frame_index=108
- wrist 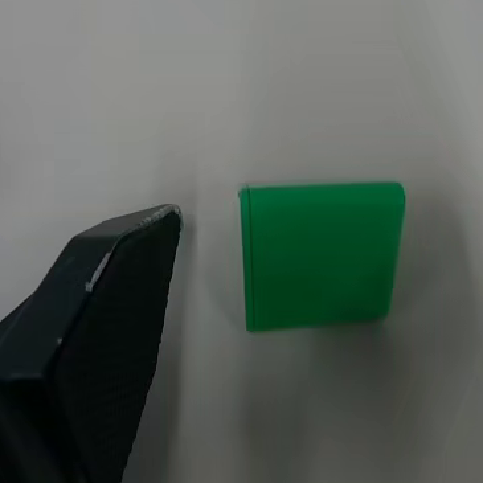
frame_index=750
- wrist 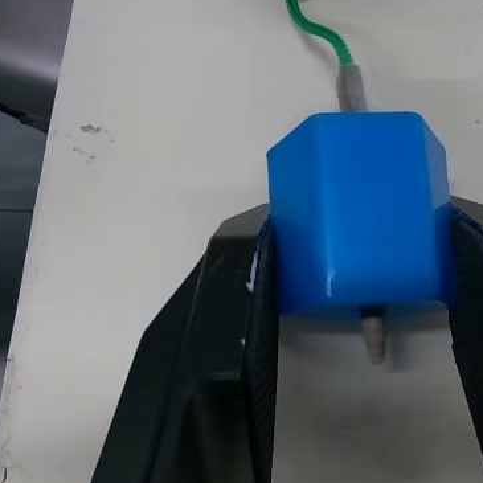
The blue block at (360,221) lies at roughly 0.078 m from the camera.
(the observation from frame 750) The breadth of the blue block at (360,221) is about 0.030 m.
